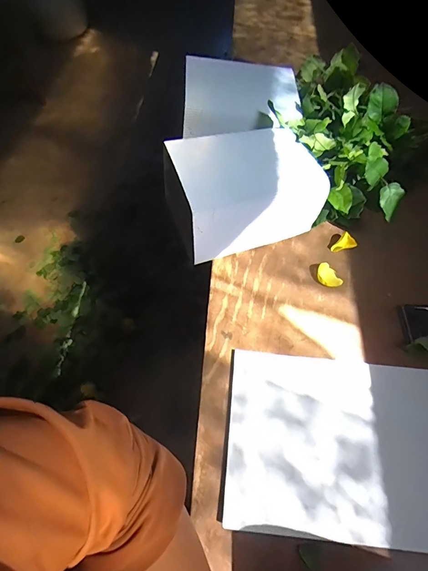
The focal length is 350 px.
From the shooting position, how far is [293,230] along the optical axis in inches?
23.08

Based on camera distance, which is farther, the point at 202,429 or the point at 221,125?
the point at 221,125

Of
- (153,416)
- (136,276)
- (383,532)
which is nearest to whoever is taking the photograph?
(383,532)

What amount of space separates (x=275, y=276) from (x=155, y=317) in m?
0.936

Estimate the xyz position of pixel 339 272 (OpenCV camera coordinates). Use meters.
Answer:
(0.203, -0.021, 0.568)

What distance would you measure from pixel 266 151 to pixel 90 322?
44.45 inches

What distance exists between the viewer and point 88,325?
4.677ft

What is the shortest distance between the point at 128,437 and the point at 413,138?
68.9 centimetres

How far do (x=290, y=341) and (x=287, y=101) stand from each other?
1.390ft

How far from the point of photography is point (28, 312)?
1507mm

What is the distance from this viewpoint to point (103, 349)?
1.406 metres

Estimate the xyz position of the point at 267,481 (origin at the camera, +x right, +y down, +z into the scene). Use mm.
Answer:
(63, 232, 417)

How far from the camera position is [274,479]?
1.373 feet

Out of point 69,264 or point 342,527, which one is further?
point 69,264

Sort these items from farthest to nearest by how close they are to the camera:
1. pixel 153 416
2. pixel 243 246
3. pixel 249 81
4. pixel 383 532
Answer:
pixel 153 416 > pixel 249 81 > pixel 243 246 > pixel 383 532

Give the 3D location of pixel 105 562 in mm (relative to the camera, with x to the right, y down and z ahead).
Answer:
(-71, 182, 230)

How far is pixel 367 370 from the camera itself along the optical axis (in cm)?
48.6

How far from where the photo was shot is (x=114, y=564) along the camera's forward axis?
231mm

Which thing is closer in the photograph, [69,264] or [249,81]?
[249,81]

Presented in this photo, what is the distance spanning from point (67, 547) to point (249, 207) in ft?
1.443

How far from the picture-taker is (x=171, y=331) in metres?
1.420

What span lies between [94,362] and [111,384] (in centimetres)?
11.3

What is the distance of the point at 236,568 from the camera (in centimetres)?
37.7
